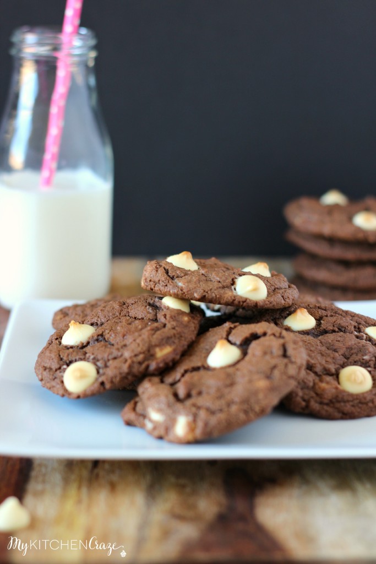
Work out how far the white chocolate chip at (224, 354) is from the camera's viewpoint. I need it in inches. 14.5 in
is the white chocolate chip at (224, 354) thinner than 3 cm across yep
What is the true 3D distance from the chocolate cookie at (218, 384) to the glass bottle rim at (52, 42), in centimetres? 22.1 cm
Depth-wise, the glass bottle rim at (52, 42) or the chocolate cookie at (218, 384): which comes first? the chocolate cookie
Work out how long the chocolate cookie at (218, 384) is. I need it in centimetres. 6.5 cm
